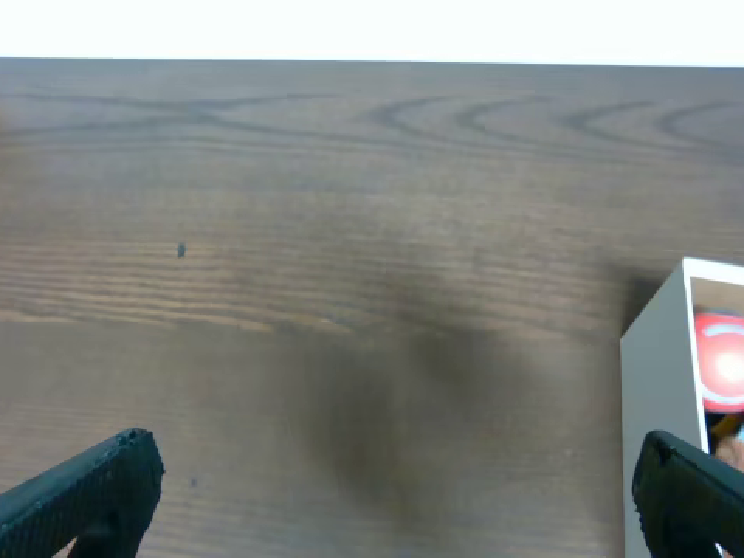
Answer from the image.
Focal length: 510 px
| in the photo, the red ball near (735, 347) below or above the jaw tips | above |
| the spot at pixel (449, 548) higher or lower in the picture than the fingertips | lower |
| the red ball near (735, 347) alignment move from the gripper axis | right 186 millimetres, then down 78 millimetres |
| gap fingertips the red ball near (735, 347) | 253 millimetres |
